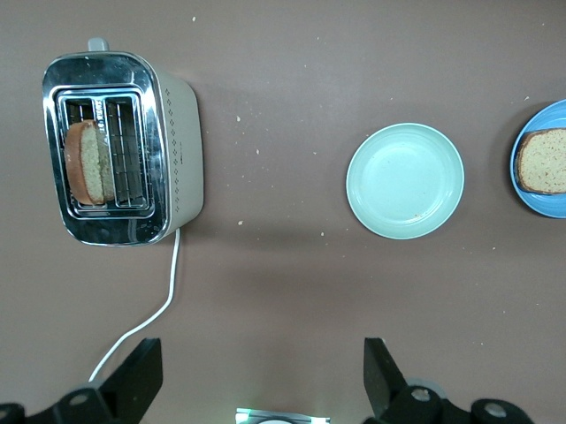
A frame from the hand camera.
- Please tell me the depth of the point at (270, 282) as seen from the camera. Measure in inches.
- 25.7 in
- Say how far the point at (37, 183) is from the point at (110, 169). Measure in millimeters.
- 301 mm
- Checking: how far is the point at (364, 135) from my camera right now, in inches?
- 23.3 in
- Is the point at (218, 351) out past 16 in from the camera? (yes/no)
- yes
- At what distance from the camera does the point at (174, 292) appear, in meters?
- 0.667 m
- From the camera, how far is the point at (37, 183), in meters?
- 0.637 m
